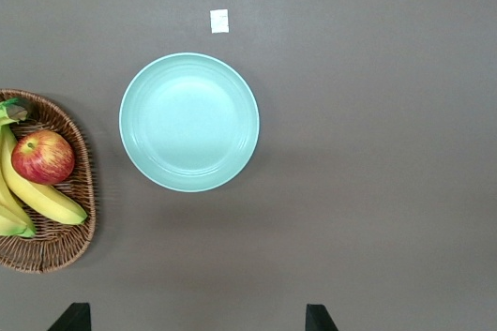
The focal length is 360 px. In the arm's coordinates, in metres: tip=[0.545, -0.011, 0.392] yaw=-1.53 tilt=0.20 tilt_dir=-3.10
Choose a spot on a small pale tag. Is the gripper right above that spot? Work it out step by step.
Small pale tag: pixel (219, 21)
Where the gripper would land: (214, 142)
Offset right in the image ≈ 0.011 m
Offset up in the image ≈ 0.168 m
Image right, in the arm's axes = (cos(yaw), sin(yaw)) = (cos(-1.53), sin(-1.53)) = (0.041, -0.999)
Image up, in the arm's axes = (-sin(yaw), cos(yaw)) = (0.999, 0.041)
Move = offset right * image right + offset up * image up = 0.011 * (0.041, -0.999) + 0.168 * (0.999, 0.041) = (0.168, -0.004) m
New position = tip + move = (0.545, -0.011) + (0.168, -0.004) = (0.713, -0.015) m
Length of the move = sqrt(0.168^2 + (-0.004)^2) = 0.168 m
Lined up (within 0.02 m)? 0.168 >= 0.02, so no
